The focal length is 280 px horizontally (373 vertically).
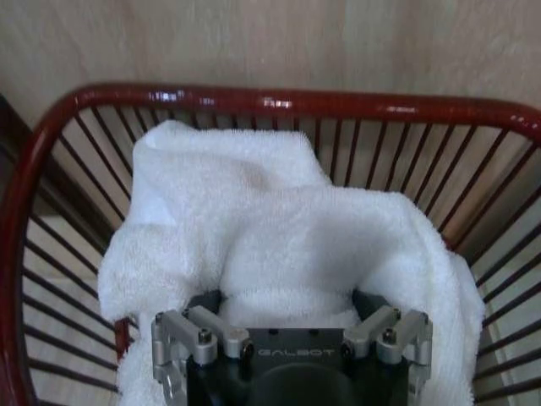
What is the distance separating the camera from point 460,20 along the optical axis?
8.23 inches

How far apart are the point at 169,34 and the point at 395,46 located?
18.8 cm

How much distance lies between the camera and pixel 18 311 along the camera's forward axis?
0.554 feet

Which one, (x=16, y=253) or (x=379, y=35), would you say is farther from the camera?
(x=379, y=35)

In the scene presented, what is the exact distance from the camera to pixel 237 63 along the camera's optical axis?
0.798 ft

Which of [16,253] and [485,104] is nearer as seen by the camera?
[16,253]

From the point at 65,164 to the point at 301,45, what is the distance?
307mm

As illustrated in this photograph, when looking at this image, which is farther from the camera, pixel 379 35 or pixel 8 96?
pixel 8 96

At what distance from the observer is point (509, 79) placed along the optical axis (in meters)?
0.238

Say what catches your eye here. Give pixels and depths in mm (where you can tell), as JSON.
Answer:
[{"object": "towel", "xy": [287, 229]}, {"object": "hamper", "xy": [254, 96], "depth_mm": 243}]

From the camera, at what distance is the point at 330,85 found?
0.252 metres

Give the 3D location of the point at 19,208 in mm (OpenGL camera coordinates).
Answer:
(-184, 0, -197)

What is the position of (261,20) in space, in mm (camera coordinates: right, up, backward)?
(-10, 111, -217)

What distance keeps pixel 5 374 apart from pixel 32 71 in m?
0.215

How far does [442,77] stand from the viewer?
240 millimetres

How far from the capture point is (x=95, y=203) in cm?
39.0

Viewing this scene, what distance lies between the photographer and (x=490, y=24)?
0.210 meters

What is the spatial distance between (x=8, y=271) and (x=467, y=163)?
382mm
